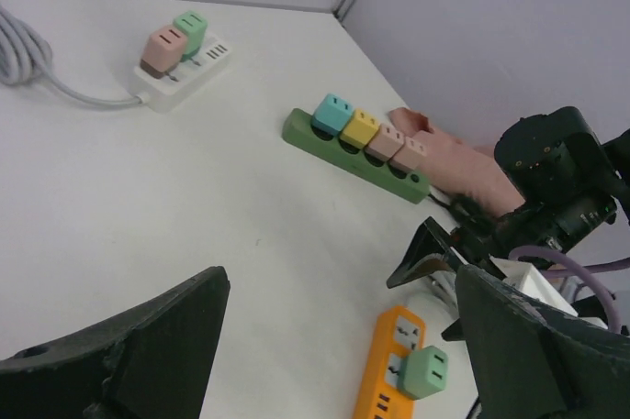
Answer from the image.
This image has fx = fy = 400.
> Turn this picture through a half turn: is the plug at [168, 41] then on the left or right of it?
Right.
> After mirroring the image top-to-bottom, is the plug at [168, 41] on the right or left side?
Left.
